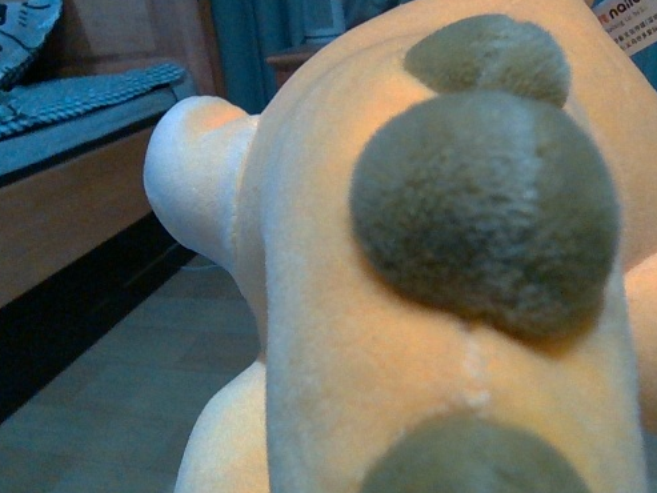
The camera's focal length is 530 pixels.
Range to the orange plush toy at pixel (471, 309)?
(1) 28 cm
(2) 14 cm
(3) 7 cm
3
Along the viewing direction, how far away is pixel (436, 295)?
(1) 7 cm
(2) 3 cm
1
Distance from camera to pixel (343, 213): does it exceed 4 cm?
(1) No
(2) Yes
2
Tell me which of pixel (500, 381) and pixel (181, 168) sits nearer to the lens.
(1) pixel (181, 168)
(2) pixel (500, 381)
2
